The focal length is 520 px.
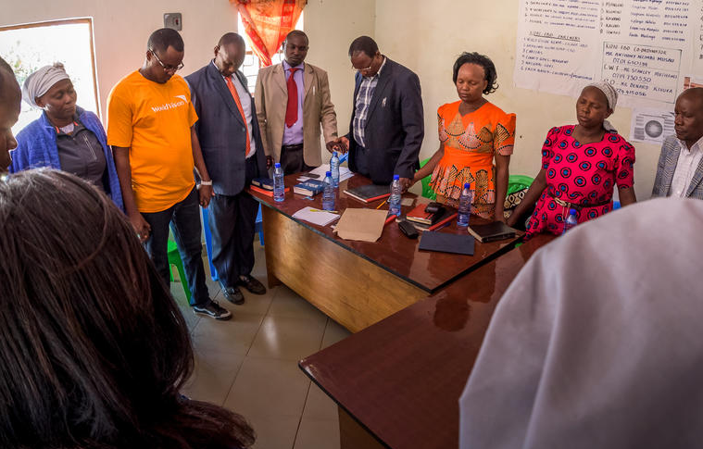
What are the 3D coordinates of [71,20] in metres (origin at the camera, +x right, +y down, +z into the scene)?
(-2.26, -1.68, 4.54)

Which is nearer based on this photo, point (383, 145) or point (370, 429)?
point (370, 429)

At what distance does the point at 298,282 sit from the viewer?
3.91 m

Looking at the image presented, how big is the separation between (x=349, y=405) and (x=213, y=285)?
2.83 metres

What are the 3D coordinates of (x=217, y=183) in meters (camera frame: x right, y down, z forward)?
(-0.94, -0.30, 3.90)

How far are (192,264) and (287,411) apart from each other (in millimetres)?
1360

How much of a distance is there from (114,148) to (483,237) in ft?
7.38

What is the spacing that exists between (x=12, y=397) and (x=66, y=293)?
17 centimetres

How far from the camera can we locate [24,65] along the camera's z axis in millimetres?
4553

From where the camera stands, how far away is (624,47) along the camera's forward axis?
4129 mm

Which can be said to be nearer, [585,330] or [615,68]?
[585,330]

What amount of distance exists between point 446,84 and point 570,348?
5612mm

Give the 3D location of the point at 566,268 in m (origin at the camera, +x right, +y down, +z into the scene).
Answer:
(0.20, 0.04, 0.47)

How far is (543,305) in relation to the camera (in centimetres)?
49

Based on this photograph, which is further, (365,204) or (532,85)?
(532,85)

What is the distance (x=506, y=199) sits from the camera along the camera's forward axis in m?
3.99

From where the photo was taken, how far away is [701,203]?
1.62 ft

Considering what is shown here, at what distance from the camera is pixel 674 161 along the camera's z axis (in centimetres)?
312

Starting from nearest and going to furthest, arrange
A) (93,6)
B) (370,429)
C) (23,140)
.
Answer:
(370,429), (23,140), (93,6)

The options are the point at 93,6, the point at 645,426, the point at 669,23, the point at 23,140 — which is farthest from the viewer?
the point at 93,6

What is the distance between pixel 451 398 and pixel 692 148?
2.44 metres

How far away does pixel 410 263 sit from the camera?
269cm

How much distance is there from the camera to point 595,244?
19.3 inches
